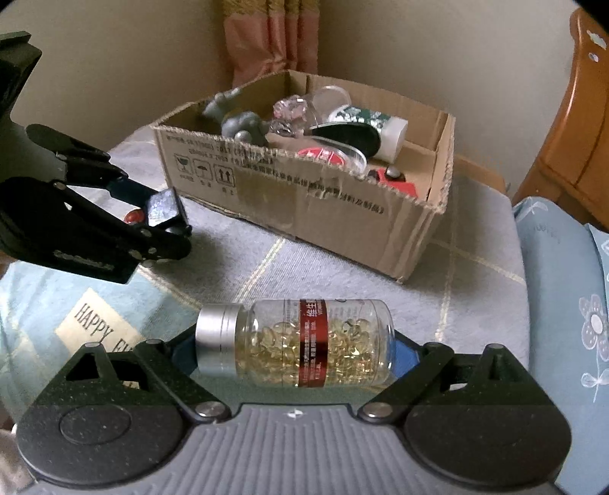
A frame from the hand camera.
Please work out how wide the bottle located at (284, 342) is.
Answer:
Around 37 millimeters.
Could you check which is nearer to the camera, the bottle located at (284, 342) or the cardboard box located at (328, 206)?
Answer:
The bottle.
